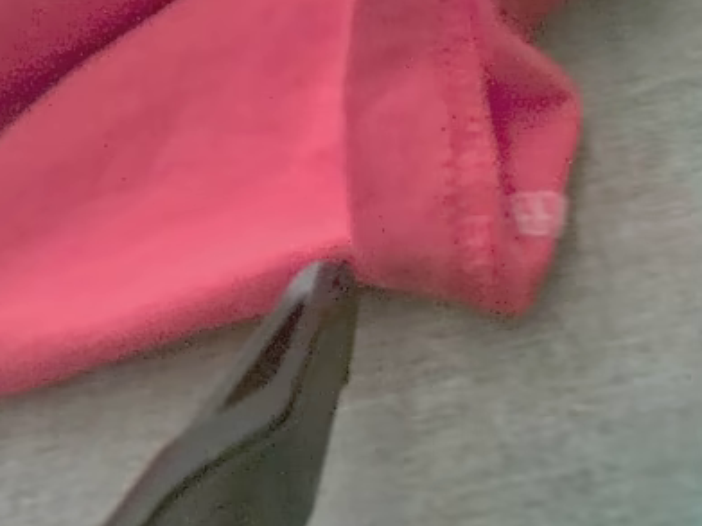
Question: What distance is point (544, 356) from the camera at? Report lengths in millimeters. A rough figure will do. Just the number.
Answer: 108

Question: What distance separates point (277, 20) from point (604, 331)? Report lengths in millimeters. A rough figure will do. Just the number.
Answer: 68

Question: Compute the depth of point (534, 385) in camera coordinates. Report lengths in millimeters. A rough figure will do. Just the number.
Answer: 107

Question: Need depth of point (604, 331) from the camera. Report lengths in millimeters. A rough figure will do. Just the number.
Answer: 106

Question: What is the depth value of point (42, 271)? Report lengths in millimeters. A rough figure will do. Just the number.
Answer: 141

